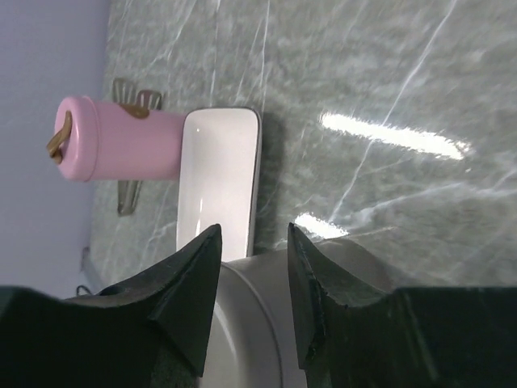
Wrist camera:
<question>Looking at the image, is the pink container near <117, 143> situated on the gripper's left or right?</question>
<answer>left</answer>
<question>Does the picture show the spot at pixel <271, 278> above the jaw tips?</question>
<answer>no</answer>
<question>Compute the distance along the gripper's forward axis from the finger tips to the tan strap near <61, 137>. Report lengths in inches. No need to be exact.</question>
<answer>8</answer>
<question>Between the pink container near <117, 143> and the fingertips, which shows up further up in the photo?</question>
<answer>the pink container near <117, 143></answer>
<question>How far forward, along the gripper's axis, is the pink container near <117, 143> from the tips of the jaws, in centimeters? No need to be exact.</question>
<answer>21</answer>
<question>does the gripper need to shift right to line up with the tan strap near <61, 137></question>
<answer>no</answer>
